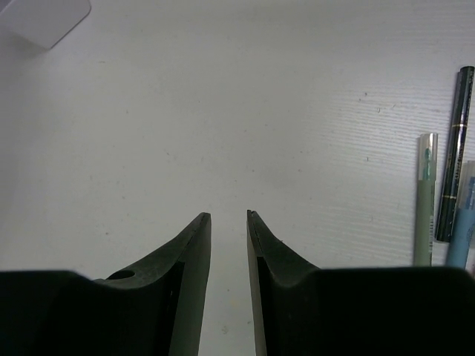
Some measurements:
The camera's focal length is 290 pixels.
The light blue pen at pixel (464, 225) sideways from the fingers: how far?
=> The TCP must translate sideways to align with the light blue pen at pixel (464, 225), by 7.0 in to the right.
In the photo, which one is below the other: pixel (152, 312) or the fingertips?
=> In the photo, pixel (152, 312) is below the fingertips.
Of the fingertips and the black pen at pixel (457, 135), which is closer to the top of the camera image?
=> The black pen at pixel (457, 135) is nearer the top of the camera image than the fingertips.
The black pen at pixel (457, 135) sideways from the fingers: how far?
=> The TCP must translate sideways to align with the black pen at pixel (457, 135), by 7.0 in to the right.
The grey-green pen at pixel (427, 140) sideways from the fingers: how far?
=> The TCP must translate sideways to align with the grey-green pen at pixel (427, 140), by 6.3 in to the right.
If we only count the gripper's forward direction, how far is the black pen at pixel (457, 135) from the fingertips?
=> For the fingertips to be even with the black pen at pixel (457, 135), the arm must advance 3.7 in.
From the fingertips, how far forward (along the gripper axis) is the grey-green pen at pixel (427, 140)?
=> Projected onto the approach axis, the distance from the fingertips to the grey-green pen at pixel (427, 140) comes to 3.7 in.
